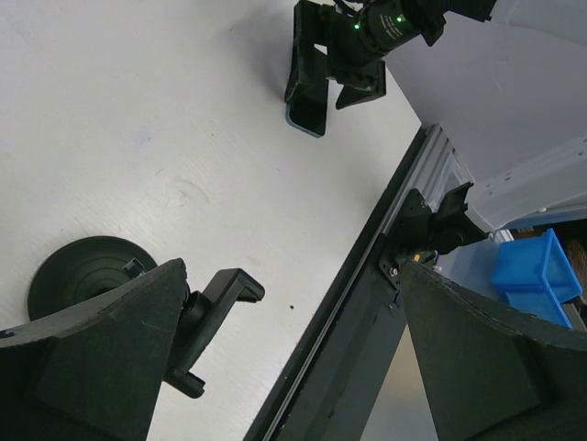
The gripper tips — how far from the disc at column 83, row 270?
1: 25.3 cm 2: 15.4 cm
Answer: 1: 25.3 cm
